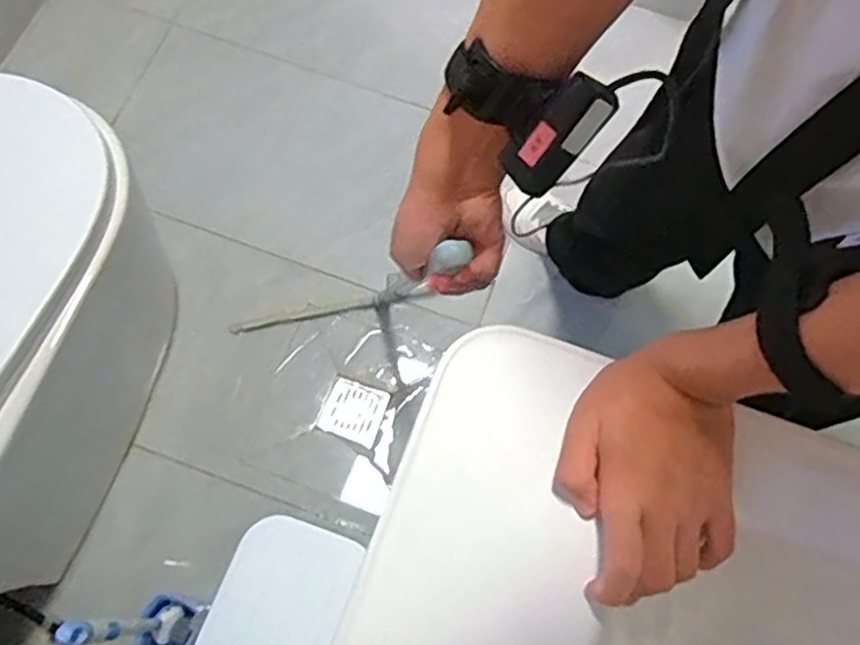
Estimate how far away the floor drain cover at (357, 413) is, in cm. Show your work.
Edges: (324, 399), (382, 423)
Real span ≈ 11.0 cm
Span in the image = sqrt((382 - 324)^2 + (423 - 399)^2) = 63 px
Focal length ≈ 710 px
Distance = focal length * real span / span in the image = 710 * 11.0 / 63 = 124.0 cm
